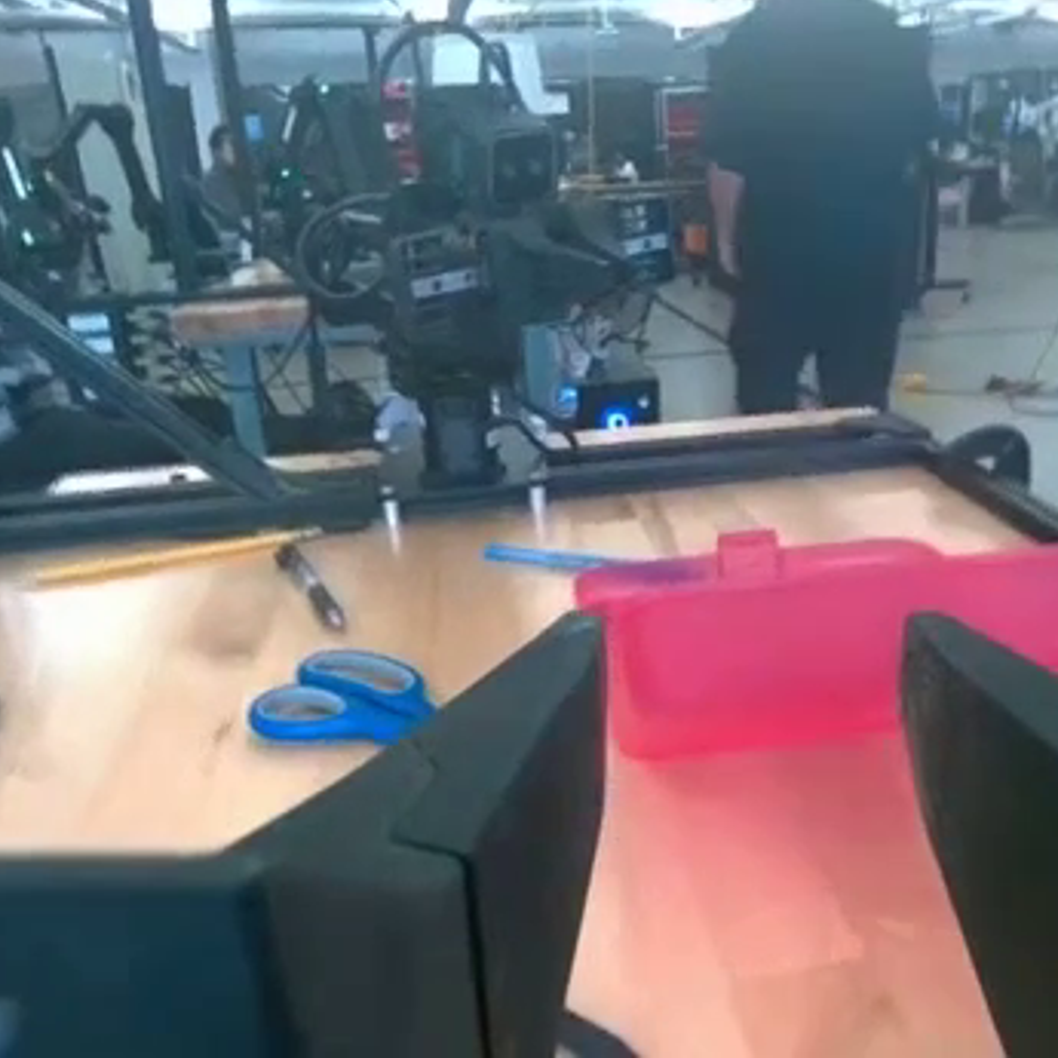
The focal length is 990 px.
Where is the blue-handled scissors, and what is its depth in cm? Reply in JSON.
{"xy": [357, 694], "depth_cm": 46.1}
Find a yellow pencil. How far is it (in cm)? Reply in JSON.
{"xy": [99, 568], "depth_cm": 63.8}
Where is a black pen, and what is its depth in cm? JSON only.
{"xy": [289, 562], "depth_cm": 63.9}
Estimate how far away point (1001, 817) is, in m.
0.081
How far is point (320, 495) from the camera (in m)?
0.710
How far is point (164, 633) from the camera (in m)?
0.553
